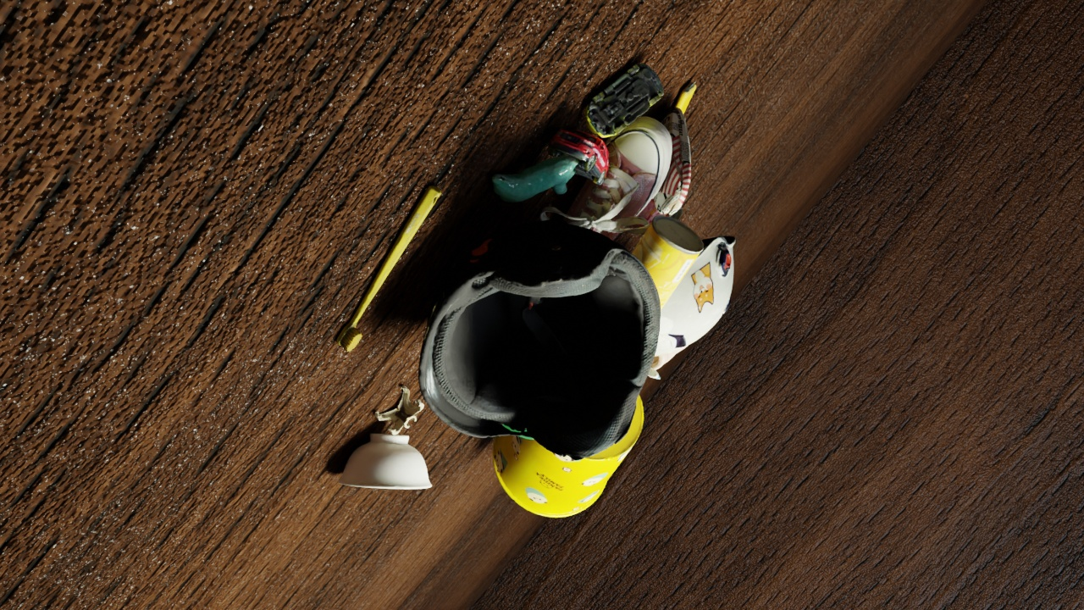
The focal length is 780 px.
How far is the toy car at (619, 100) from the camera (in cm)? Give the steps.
Edges: (589, 129), (657, 75)
True size across the line of sight ≈ 9.5 cm
Size in pixels = √((657 − 589)² + (129 − 75)²) = 87 px
Depth = focal length × true size ÷ size in pixels = 780 × 9.5 ÷ 87 = 85.2 cm
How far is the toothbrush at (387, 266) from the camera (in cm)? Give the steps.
Edges: (438, 188), (343, 348)
True size across the line of sight ≈ 17.6 cm
Size in pixels = √((438 − 343)² + (348 − 188)²) = 186 px
Depth = focal length × true size ÷ size in pixels = 780 × 17.6 ÷ 186 = 73.8 cm
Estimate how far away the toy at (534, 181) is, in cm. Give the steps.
Edges: (491, 180), (578, 164)
True size across the line of sight ≈ 9.3 cm
Size in pixels = √((578 − 491)² + (180 − 164)²) = 88 px
Depth = focal length × true size ÷ size in pixels = 780 × 9.3 ÷ 88 = 82.4 cm
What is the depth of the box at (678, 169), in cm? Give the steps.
Edges: (681, 111), (669, 216)
True size across the line of sight ≈ 13.5 cm
Size in pixels = √((681 − 669)² + (216 − 111)²) = 106 px
Depth = focal length × true size ÷ size in pixels = 780 × 13.5 ÷ 106 = 99.3 cm
